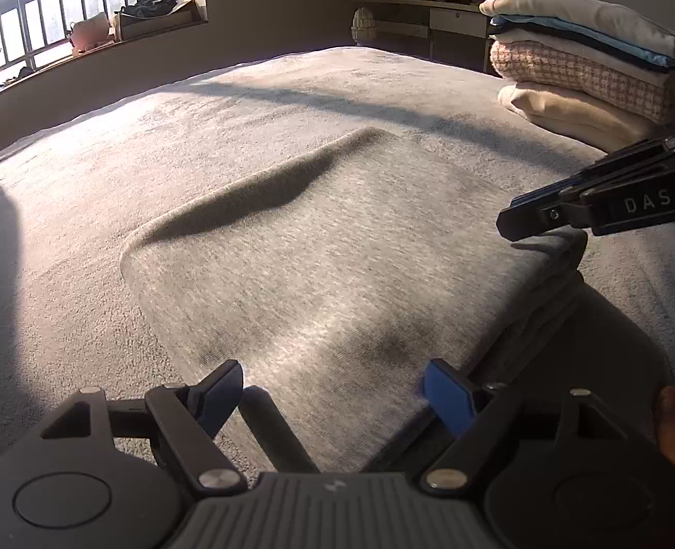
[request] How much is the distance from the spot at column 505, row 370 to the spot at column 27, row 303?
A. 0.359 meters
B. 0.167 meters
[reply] A
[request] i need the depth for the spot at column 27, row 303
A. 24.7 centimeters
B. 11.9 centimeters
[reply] A
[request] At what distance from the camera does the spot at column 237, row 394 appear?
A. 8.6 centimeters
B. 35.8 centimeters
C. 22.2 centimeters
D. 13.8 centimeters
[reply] D
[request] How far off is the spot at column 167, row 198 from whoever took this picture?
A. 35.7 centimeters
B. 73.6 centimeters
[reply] A
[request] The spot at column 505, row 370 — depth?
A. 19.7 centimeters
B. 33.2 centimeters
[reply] A
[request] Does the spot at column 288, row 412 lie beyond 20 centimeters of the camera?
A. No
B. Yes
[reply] A
